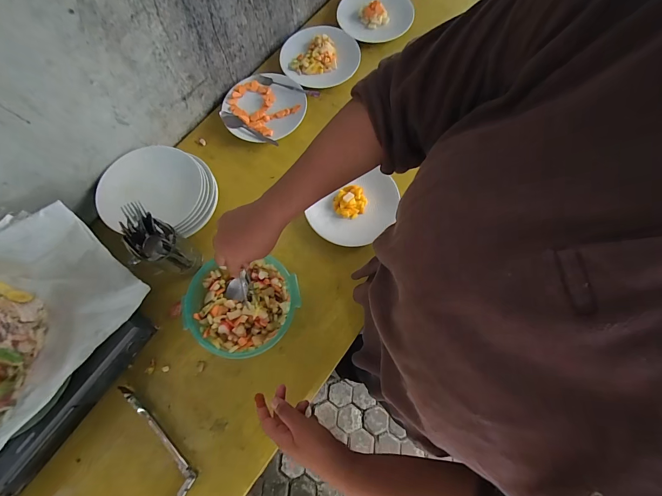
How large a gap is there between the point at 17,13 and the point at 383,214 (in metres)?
0.61

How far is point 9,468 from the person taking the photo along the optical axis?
0.46m

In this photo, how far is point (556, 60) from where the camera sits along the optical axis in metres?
0.19

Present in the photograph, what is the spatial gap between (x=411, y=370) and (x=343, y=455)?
200 mm

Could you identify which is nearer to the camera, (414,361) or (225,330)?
(414,361)

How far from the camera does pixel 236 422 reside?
1.814 ft

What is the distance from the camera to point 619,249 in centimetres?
13.8

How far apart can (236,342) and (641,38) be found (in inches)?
22.41

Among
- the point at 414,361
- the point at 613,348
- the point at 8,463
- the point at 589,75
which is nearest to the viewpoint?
the point at 613,348

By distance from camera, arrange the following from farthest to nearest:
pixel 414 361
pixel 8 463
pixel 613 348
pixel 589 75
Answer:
pixel 8 463 → pixel 414 361 → pixel 589 75 → pixel 613 348

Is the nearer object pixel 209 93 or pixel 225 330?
pixel 225 330

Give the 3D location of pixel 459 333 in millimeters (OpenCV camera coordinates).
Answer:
(85, 57, 203)

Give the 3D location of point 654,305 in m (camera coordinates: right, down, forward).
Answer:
(0.135, 0.024, 0.129)

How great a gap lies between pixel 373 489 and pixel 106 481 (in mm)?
485

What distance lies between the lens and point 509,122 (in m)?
0.21

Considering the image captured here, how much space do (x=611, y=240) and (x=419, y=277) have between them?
0.12m

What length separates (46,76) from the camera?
0.46 metres

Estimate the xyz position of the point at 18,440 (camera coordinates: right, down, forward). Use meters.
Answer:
(-0.471, 0.290, 0.465)

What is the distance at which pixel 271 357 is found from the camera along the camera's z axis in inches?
23.16

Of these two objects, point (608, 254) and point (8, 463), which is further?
point (8, 463)

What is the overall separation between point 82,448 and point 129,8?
75.3cm

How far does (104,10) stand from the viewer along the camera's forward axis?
1.557 feet

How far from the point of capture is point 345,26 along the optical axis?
823mm
